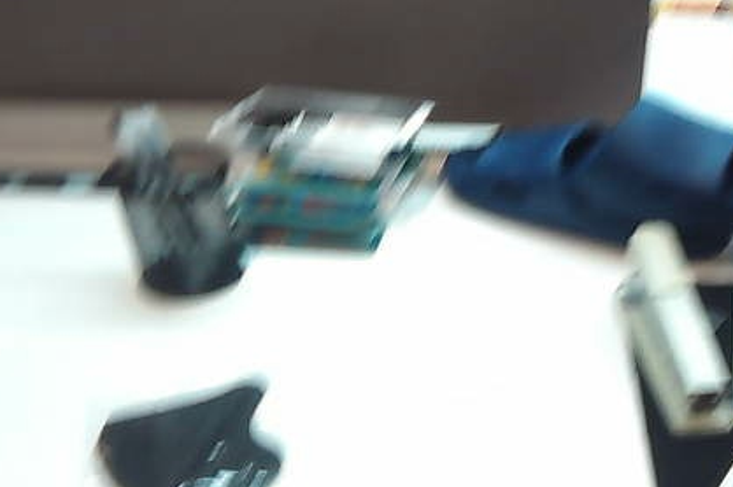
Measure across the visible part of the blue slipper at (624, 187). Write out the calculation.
Real size ≈ 12.0 cm
Endpoints: (611, 241), (648, 97)
Apparent size = √((648 − 611)² + (241 − 97)²) = 149 px
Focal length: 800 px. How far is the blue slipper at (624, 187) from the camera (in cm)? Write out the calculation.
Distance from the camera = focal length × real size / apparent size = 800 × 12.0 / 149 = 64.4 cm
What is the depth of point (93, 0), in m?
0.795
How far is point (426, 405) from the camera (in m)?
0.517
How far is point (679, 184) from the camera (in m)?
0.617
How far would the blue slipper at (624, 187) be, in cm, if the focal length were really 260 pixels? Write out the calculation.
Distance from the camera = focal length × real size / apparent size = 260 × 12.0 / 149 = 20.9 cm
